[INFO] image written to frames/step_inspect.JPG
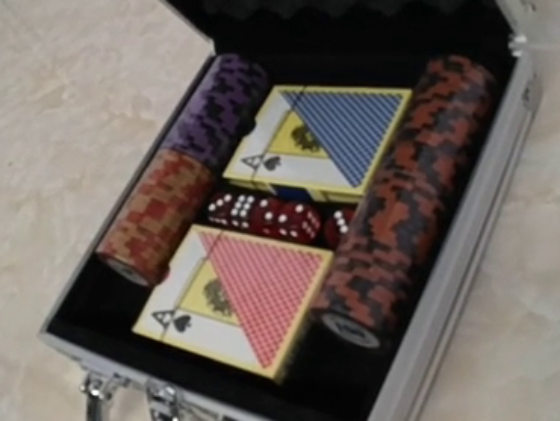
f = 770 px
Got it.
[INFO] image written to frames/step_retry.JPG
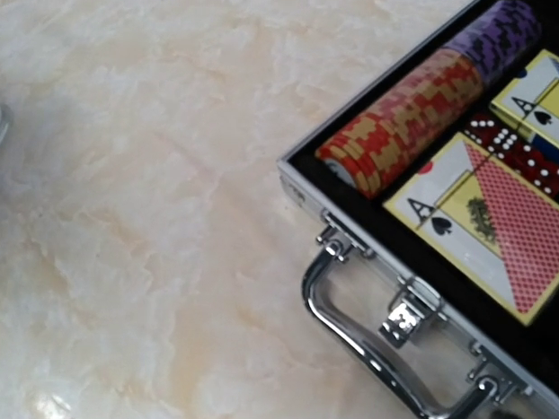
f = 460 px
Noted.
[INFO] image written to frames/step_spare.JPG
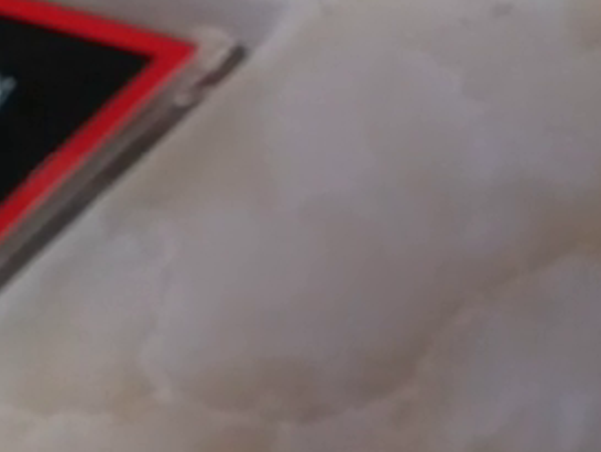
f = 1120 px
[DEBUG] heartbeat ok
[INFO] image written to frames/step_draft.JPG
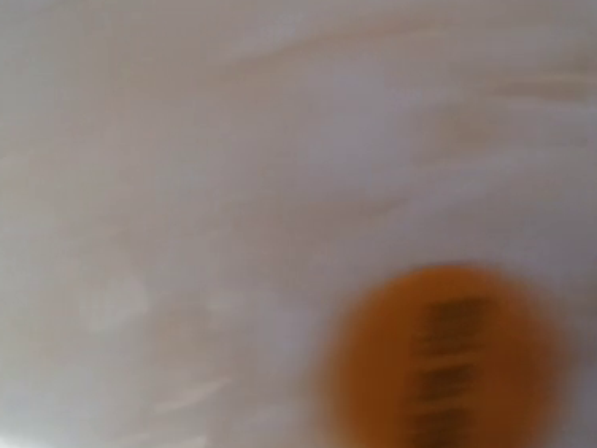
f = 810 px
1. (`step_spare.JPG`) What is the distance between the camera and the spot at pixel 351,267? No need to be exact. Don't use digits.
one hundred thirty-nine millimetres
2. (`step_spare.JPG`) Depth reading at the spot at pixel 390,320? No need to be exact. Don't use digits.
one hundred thirty-eight millimetres
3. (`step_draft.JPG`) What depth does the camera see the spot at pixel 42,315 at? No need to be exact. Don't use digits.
one hundred seventy-four millimetres
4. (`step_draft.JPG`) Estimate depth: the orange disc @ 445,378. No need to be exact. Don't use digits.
one hundred sixty-six millimetres
